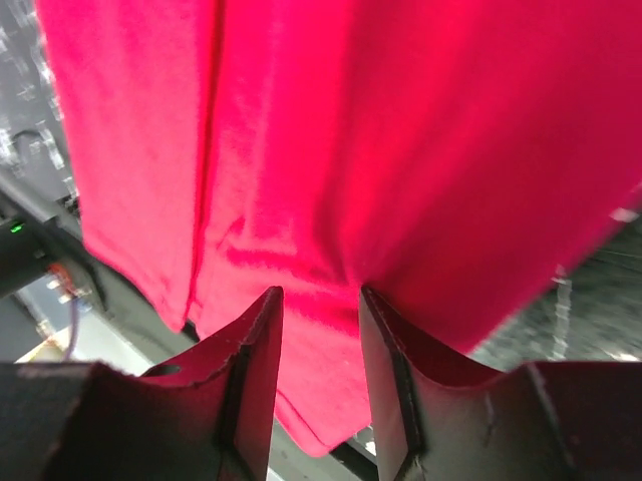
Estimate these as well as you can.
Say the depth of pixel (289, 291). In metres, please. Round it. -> 0.17
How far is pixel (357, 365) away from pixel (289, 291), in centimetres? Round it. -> 5
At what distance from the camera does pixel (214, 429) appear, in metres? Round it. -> 0.06
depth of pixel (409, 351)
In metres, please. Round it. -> 0.09
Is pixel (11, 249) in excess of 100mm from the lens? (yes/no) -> Yes
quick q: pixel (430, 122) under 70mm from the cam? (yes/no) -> No
